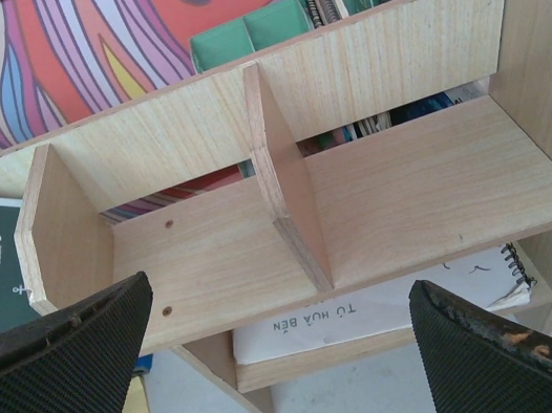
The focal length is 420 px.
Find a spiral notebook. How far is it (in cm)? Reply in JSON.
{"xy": [489, 278], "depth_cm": 37.9}
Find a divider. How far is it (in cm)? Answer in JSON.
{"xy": [283, 180], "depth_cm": 25.0}
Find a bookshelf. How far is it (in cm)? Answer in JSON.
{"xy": [514, 165], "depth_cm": 31.5}
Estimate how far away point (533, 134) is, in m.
0.32
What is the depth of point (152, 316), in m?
0.33
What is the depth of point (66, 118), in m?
0.64
